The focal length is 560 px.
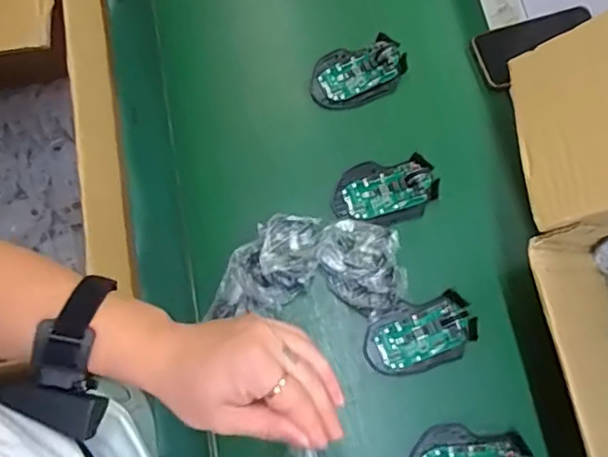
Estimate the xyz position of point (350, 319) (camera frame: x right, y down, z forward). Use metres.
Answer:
(0.049, 0.097, 0.592)

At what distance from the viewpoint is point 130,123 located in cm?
63.3

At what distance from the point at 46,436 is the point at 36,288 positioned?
3.92 inches

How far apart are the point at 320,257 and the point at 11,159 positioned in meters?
0.607

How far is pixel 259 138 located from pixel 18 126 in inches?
18.07

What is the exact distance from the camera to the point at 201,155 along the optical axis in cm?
68.0

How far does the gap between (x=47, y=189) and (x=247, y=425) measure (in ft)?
2.100

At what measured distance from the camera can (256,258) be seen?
1.913 ft

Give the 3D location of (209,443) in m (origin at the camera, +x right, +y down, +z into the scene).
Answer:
(-0.095, 0.215, 0.558)

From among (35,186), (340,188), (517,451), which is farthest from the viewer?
(35,186)

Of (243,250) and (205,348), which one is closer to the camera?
(205,348)

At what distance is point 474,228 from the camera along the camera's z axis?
757 millimetres

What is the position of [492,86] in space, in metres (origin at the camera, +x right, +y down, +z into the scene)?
(0.219, -0.165, 0.647)

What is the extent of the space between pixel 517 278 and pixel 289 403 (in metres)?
0.434

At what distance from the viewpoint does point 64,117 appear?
893mm

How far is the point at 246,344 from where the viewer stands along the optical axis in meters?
0.363

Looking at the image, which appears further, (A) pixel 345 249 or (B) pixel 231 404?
(A) pixel 345 249

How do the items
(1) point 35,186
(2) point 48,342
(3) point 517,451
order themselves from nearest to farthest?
(2) point 48,342 → (3) point 517,451 → (1) point 35,186

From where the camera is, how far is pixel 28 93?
90.1 cm

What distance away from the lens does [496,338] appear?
737 millimetres

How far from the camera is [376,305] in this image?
55.9 centimetres

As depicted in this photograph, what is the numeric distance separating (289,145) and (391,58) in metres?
0.162

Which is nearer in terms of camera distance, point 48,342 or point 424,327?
point 48,342
